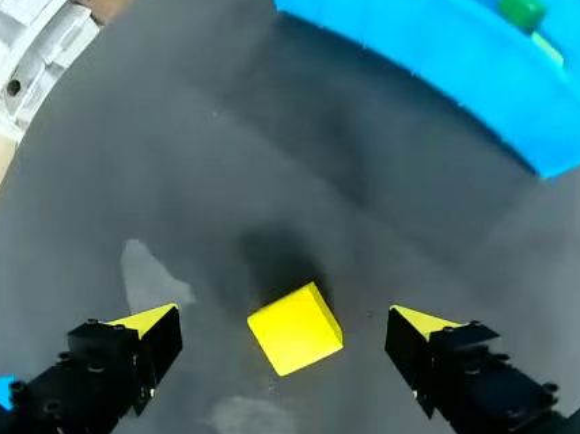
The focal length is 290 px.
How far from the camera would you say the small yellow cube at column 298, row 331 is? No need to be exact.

~11 cm

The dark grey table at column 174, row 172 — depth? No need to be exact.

~16 cm

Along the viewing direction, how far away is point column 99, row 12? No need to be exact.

~88 cm

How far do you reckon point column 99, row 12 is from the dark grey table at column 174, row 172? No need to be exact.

~146 cm

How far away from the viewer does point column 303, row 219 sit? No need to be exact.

~15 cm

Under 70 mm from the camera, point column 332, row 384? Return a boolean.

false

